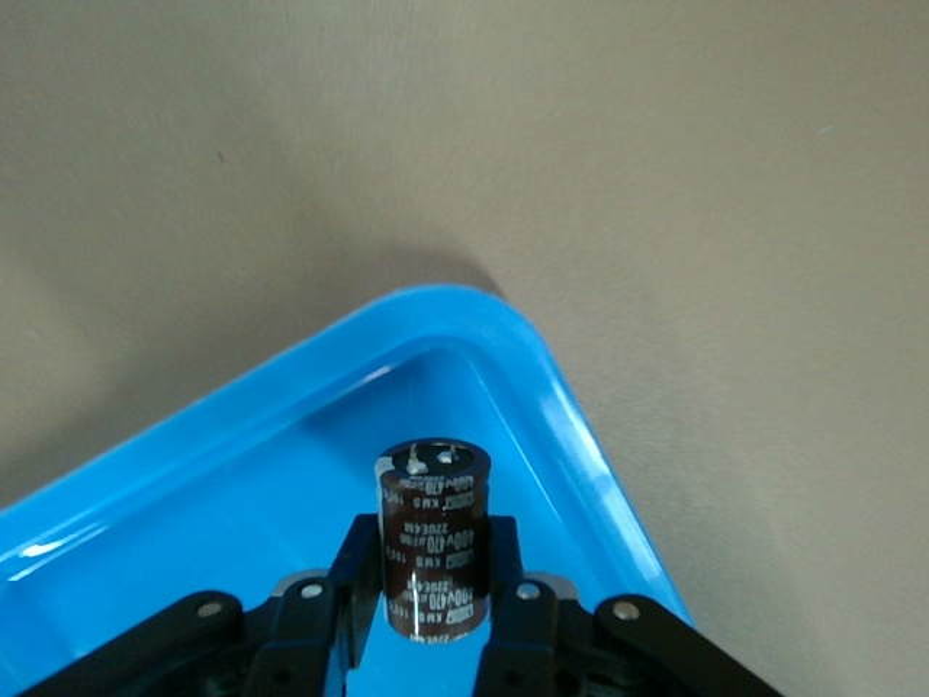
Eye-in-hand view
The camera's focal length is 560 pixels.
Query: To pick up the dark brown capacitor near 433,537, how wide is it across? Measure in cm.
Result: 2.8
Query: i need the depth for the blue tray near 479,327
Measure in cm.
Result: 16.1
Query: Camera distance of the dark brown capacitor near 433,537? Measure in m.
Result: 0.139
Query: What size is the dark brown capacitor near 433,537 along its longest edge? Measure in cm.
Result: 5.3
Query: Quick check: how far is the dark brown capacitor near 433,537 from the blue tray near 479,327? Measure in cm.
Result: 5.9
